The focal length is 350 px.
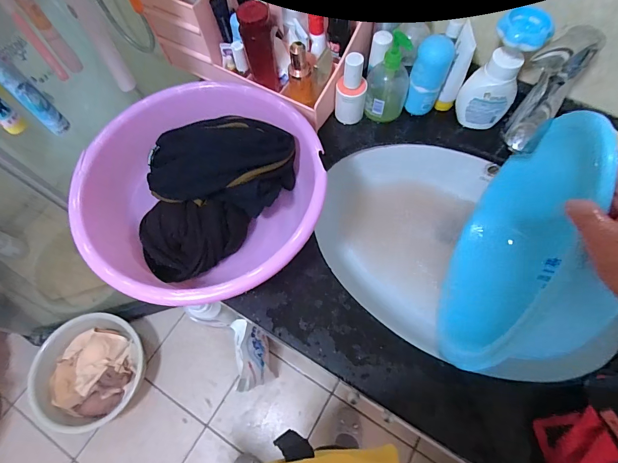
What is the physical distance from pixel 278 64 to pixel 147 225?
33.7 cm

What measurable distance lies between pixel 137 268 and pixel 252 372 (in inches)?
23.32

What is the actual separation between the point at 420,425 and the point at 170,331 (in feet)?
3.461

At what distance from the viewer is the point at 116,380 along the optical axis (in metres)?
1.154

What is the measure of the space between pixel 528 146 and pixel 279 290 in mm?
388

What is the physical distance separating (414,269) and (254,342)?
2.031ft

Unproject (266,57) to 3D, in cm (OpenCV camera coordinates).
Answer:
(-6.6, -27.3, 55.1)

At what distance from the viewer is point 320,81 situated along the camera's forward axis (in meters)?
0.554

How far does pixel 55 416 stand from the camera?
1126 mm

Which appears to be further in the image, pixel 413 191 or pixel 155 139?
pixel 413 191

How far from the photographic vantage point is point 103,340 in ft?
3.950

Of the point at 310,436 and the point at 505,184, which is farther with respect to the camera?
the point at 310,436

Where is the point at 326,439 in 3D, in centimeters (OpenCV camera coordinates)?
(5.3, 63.6, 108.0)

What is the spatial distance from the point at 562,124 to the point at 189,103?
526 mm

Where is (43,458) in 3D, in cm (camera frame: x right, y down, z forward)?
(-84.4, 72.0, 112.0)

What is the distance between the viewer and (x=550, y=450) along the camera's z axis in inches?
16.18

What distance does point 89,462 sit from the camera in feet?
3.694

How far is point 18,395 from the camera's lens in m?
1.236

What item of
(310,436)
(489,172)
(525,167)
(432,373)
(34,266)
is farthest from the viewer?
(34,266)

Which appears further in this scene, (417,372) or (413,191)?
(413,191)

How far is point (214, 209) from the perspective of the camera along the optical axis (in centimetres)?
48.5

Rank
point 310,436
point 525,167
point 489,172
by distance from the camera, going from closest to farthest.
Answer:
point 525,167
point 489,172
point 310,436

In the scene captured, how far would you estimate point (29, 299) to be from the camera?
125.7 cm
